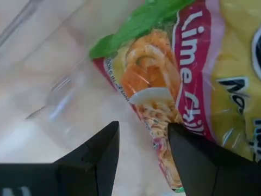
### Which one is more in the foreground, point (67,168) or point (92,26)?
Point (67,168).

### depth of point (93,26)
0.119 metres.

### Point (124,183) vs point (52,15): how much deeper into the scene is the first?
0.048 metres.

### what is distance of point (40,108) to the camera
0.143 metres.

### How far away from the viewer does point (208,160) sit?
0.061 metres.

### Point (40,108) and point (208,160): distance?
0.131 metres.

